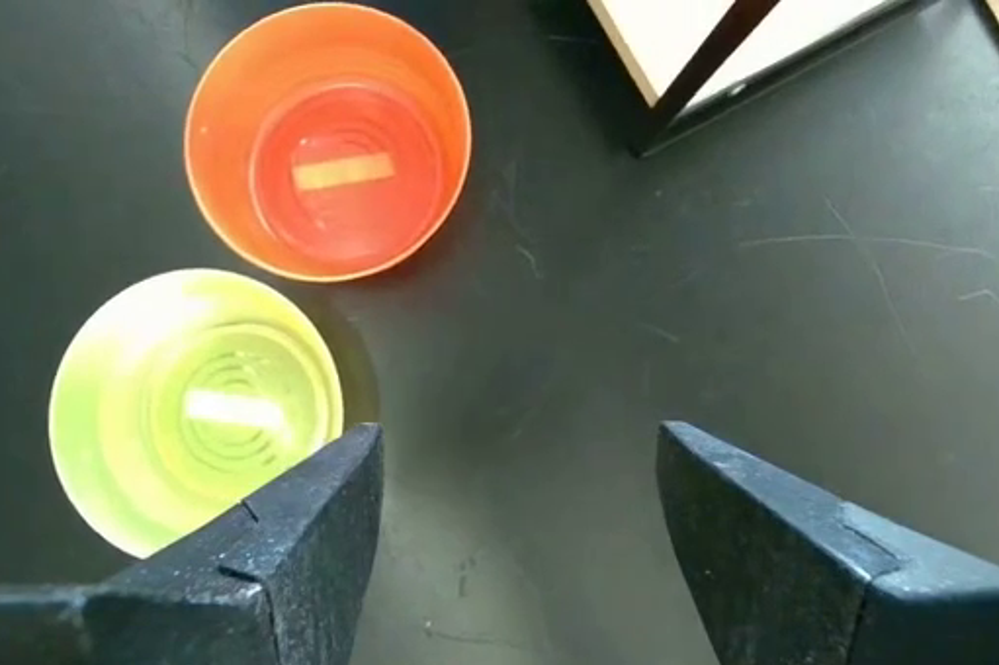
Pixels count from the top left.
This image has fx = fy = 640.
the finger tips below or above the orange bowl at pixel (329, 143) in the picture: below
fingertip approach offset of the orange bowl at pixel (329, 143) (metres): 0.221
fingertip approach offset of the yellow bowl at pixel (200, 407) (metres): 0.169
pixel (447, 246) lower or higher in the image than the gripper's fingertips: higher
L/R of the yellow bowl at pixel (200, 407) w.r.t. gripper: left
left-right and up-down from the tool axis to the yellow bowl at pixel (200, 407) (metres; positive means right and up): [-0.137, -0.072]
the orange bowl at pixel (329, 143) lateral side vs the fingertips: left
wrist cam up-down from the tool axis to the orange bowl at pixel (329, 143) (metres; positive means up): 0.041
